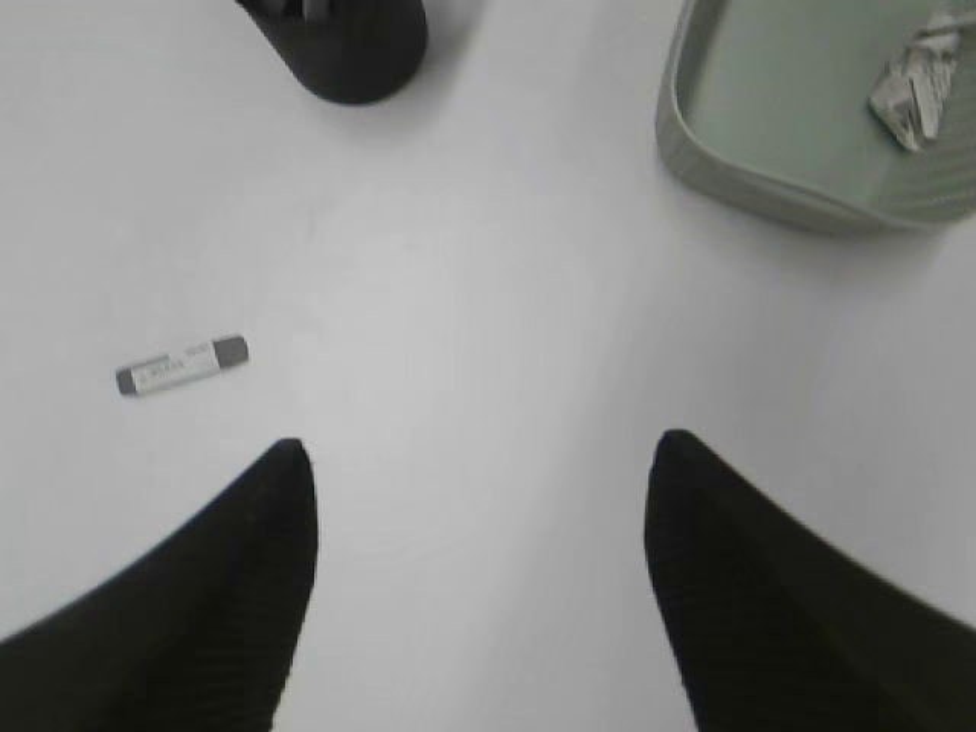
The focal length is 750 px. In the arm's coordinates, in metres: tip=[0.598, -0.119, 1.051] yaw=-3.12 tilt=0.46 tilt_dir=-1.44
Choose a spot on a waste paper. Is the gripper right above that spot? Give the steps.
Waste paper: pixel (912, 89)
Where the gripper would land: (502, 403)
Gap right in the image ≈ 0.202 m
Gap up in the image ≈ 0.156 m
Image right, in the arm's axes = (cos(yaw), sin(yaw)) = (cos(-3.12), sin(-3.12)) = (-1.000, -0.022)
Image up, in the arm's axes = (-sin(yaw), cos(yaw)) = (0.022, -1.000)
Move = gap right × image right + gap up × image up = 0.202 × (-1.000, -0.022) + 0.156 × (0.022, -1.000) = (-0.199, -0.160) m
New position = tip + move = (0.598, -0.119) + (-0.199, -0.160) = (0.399, -0.279) m
Distance to move = √((-0.199)² + (-0.160)²) = 0.255 m
Lined up (within 0.02 m)? 0.255 ≥ 0.02, so no
